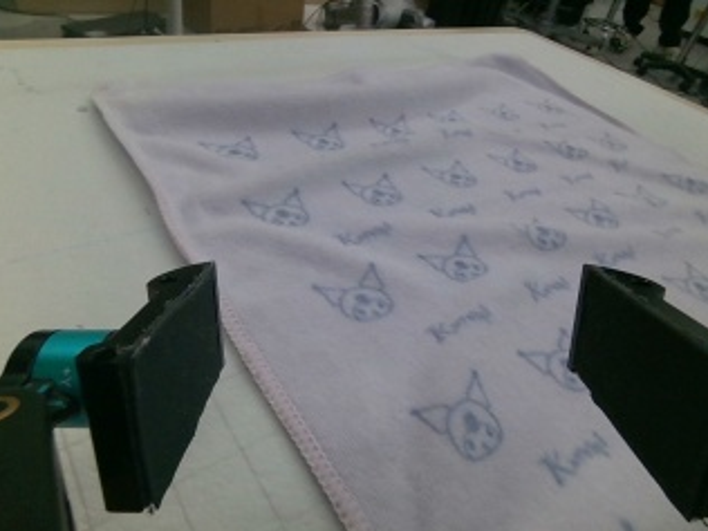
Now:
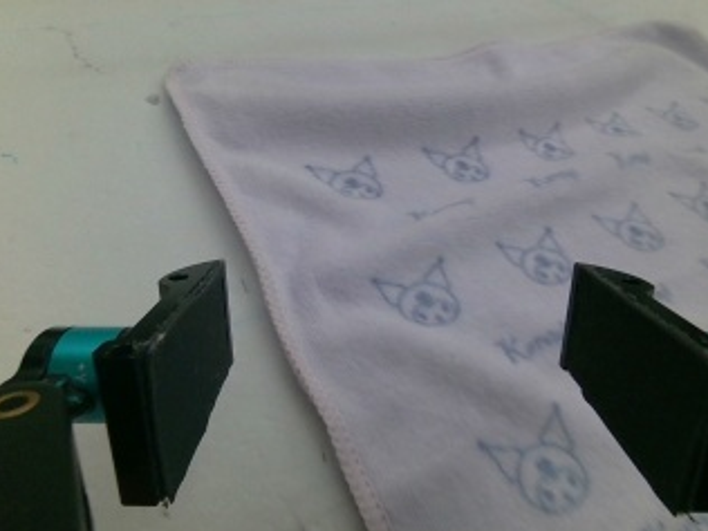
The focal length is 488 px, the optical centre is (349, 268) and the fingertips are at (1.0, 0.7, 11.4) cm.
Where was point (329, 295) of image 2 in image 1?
[209, 211]
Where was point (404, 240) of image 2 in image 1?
[269, 180]
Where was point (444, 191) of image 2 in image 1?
[306, 155]
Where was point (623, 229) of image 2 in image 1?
[446, 175]
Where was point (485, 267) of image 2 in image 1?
[331, 195]
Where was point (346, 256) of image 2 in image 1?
[224, 188]
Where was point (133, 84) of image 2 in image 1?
[66, 99]
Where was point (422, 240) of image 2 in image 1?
[283, 180]
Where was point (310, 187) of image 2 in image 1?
[201, 153]
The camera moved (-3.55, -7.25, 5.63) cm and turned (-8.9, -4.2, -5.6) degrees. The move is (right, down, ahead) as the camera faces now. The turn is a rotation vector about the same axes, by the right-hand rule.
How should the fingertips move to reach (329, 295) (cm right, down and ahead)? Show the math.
In image 1: (209, 211)
Lens distortion: small
Without the rotation = (209, 211) rotated by (8.9, 4.2, 5.6) degrees = (253, 122)
Disparity in y = 122 − 295 = -173 px
Pixels from centre = 122 − 268 = -146 px
Depth = (focal length × move down − pixels from centre × move ahead) ÷ disparity = (488 × (-7.25) − (-146) × 5.63) ÷ (-173) = (-3538 − (-821.98)) ÷ (-173) = -2716.02 ÷ (-173) = 15.7 cm
Right of the camera = (x − centre x) × depth ÷ focal length = (329 − 349) × 15.7 ÷ 488 = -0.6 cm
Down from the camera = (y − centre y) × depth ÷ focal length = (295 − 268) × 15.7 ÷ 488 = 0.9 cm
From the fingertips = (right, down, depth) − fingertips = (-0.6, 0.9, 15.7) − (1.0, 0.7, 11.4) = (-1.6, 0.2, 4.3) cm
Would closing now pinch that exact spot? no
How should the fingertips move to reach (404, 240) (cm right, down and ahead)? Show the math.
In image 1: (269, 180)
Lens distortion: small
Without the rotation = (269, 180) rotated by (8.9, 4.2, 5.6) degrees = (316, 94)
Disparity in y = 94 − 240 = -146 px
Pixels from centre = 94 − 268 = -174 px
Depth = (focal length × move down − pixels from centre × move ahead) ÷ disparity = (488 × (-7.25) − (-174) × 5.63) ÷ (-146) = (-3538 − (-979.62)) ÷ (-146) = -2558.38 ÷ (-146) = 17.5 cm
Right of the camera = (x − centre x) × depth ÷ focal length = (404 − 349) × 17.5 ÷ 488 = 2.0 cm
Down from the camera = (y − centre y) × depth ÷ focal length = (240 − 268) × 17.5 ÷ 488 = -1.0 cm
From the fingertips = (right, down, depth) − fingertips = (2.0, -1.0, 17.5) − (1.0, 0.7, 11.4) = (1.0, -1.7, 6.1) cm
Would closing now pinch that exact spot? no
